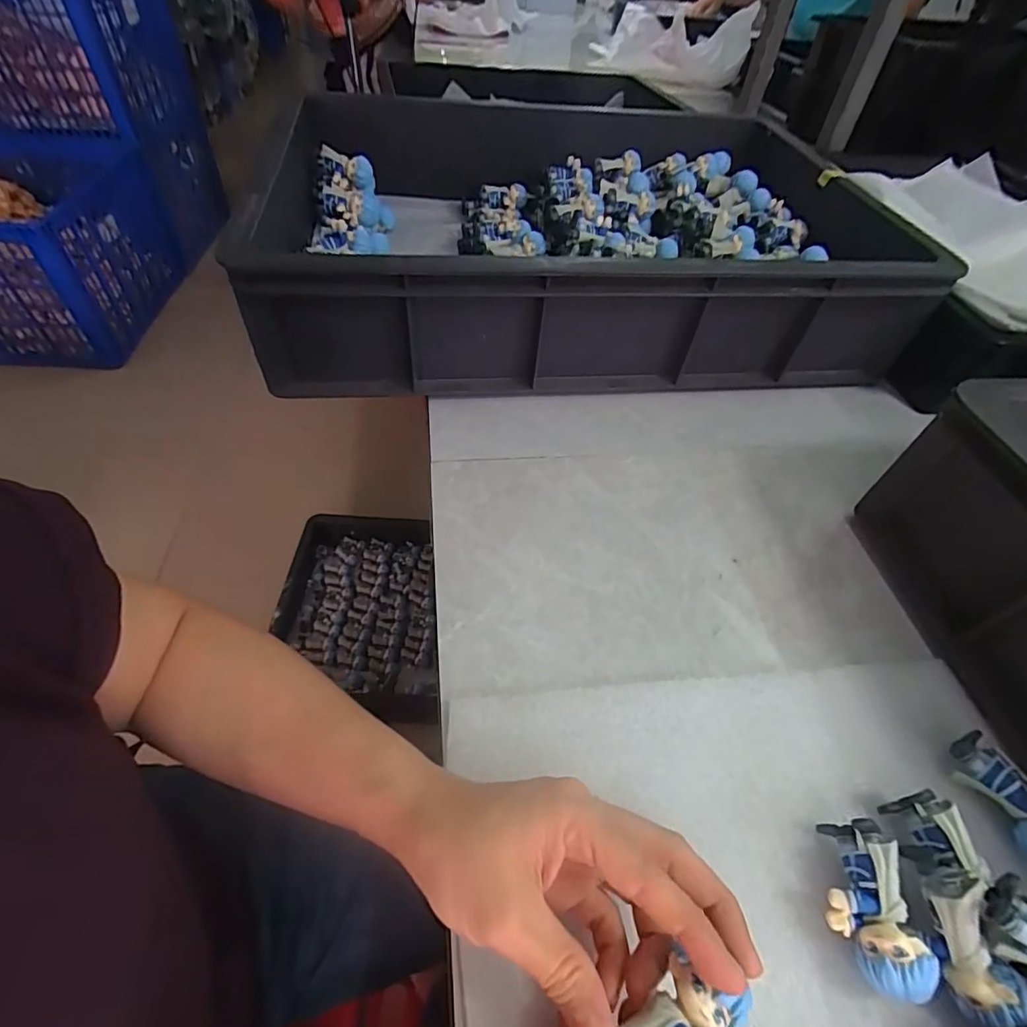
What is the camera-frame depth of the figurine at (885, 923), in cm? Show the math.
Edge pixels: (852, 819), (919, 1005)
Real span parallel to the image plane ≈ 9.0 cm
Span in the image = √((919 − 852)² + (1005 − 819)²) = 198 px
Focal length ≈ 520 px
Depth = focal length × real span / span in the image = 520 × 9.0 / 198 = 23.6 cm
